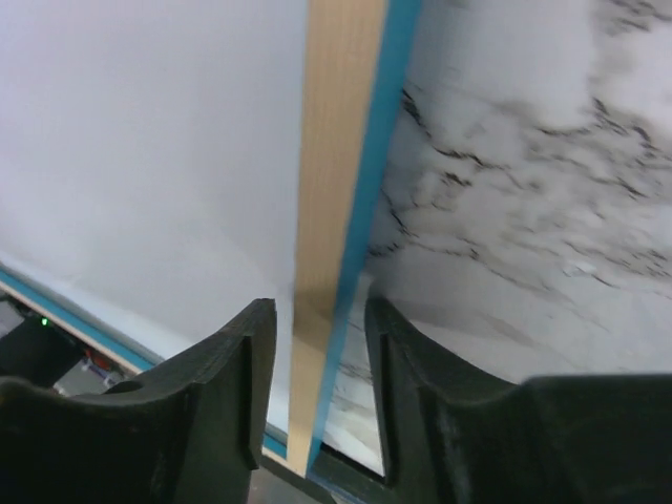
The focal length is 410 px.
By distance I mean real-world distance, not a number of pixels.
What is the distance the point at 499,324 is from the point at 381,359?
43mm

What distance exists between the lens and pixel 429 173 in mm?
105

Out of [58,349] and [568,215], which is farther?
[58,349]

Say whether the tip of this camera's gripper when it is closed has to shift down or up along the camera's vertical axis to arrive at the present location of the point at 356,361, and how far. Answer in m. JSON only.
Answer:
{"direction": "down", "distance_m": 0.028}

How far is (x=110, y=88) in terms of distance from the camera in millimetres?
142

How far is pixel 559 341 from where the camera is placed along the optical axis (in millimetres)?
121

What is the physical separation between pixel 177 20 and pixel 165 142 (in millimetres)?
47

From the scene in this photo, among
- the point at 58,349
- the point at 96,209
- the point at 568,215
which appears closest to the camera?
the point at 568,215

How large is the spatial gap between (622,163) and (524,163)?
18 millimetres

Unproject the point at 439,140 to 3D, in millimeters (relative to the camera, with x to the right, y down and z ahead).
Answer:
(24, -27, 98)

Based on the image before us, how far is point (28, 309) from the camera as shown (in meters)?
0.397

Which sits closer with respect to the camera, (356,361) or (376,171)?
(376,171)

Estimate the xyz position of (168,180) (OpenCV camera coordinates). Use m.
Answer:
(-0.067, -0.029, 0.162)

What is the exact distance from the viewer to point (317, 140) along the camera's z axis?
0.094 metres

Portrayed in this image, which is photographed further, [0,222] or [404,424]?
[0,222]

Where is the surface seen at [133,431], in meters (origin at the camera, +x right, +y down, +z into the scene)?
(-0.023, 0.020, 0.047)

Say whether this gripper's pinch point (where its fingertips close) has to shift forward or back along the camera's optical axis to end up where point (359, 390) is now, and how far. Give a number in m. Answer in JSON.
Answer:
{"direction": "forward", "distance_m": 0.052}

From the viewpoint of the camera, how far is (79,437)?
41 mm

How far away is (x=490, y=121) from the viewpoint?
90 millimetres

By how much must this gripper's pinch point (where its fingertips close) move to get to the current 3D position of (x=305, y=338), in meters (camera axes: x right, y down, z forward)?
(-0.006, 0.012, 0.004)

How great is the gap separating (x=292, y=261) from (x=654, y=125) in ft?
0.379

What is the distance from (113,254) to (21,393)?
0.227 m

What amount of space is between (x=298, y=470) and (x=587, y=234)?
0.254 metres

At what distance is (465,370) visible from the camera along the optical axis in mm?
83

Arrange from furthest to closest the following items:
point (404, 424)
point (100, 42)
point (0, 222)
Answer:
1. point (0, 222)
2. point (100, 42)
3. point (404, 424)

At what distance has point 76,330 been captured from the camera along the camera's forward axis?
34.1 centimetres

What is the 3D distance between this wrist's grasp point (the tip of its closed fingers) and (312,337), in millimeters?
11
